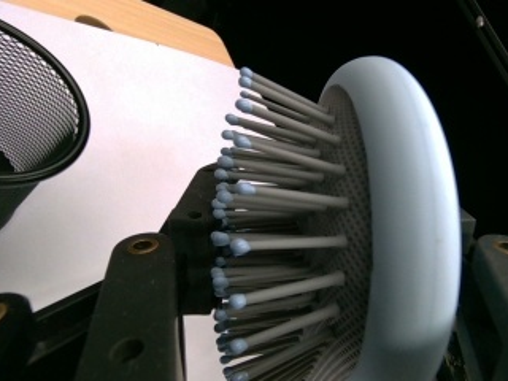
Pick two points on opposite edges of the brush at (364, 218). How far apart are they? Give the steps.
Actual span ~ 5.3 cm
Opposite edges: (216, 218), (459, 218)
Span in pixels = 459 - 216 = 243 px
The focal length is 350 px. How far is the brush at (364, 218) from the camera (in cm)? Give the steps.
Distance from the camera = focal length * actual span / span in pixels = 350 * 5.3 / 243 = 7.6 cm
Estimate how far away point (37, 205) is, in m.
0.235
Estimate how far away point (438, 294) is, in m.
0.064
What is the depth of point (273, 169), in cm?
8.6
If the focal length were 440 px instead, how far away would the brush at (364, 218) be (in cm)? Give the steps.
Distance from the camera = focal length * actual span / span in pixels = 440 * 5.3 / 243 = 9.6 cm
